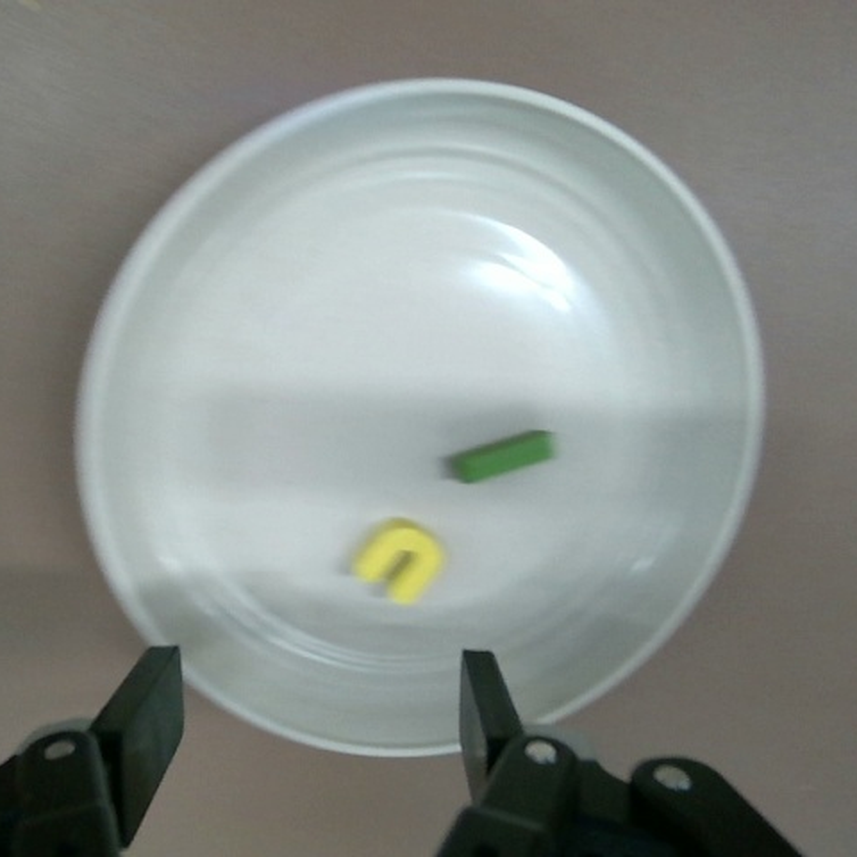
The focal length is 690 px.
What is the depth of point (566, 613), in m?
0.234
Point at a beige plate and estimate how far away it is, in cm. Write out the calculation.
Location: (241, 286)
Edge pixels: (85, 513), (752, 319)
Apparent span = √((752 − 85)² + (513 − 319)²) = 695 px
True span ≈ 19.8 cm
Distance from the camera = focal length × true span / apparent span = 690 × 19.8 / 695 = 19.7 cm
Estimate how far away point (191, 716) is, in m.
0.231
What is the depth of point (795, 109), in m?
0.216
